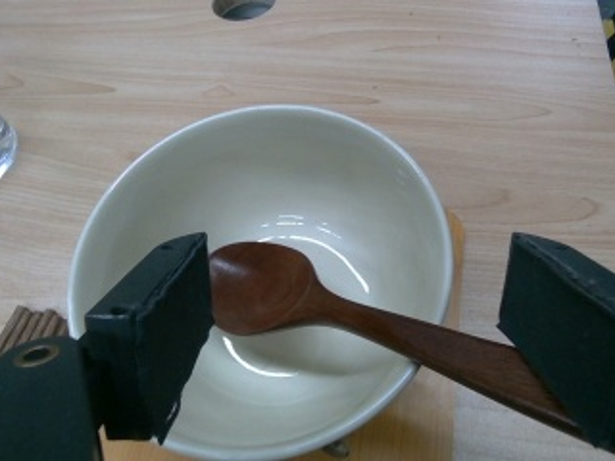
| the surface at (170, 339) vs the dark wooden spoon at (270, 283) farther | The dark wooden spoon at (270, 283). |
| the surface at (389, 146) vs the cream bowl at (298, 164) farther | The cream bowl at (298, 164). |
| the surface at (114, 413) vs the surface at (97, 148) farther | The surface at (97, 148). |
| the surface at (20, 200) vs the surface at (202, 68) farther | The surface at (202, 68). |
